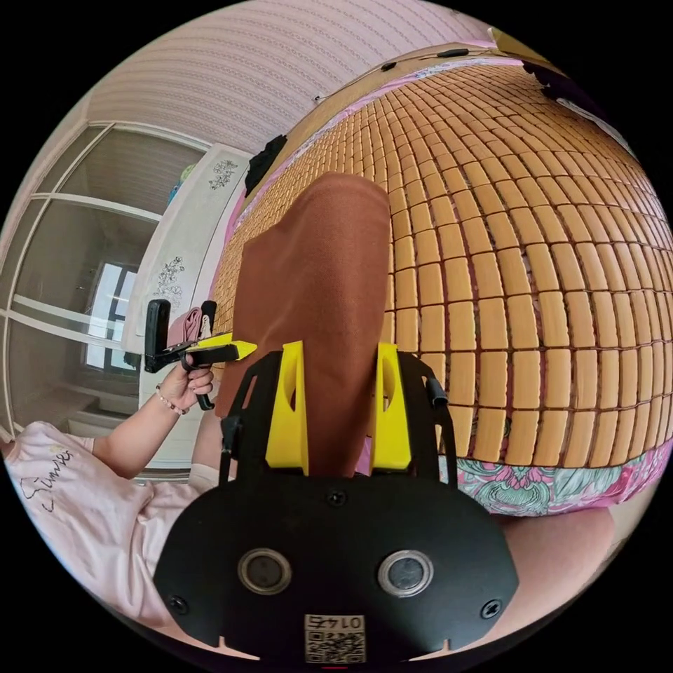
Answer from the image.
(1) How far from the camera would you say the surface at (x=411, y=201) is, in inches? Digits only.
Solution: 6.9
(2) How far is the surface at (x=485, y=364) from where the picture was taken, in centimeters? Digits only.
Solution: 11.5
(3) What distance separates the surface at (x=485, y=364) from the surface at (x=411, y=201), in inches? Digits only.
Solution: 7.2
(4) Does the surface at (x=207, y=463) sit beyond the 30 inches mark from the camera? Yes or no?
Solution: no
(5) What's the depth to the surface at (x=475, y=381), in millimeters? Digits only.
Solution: 117
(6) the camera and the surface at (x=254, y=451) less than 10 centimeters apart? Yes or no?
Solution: yes
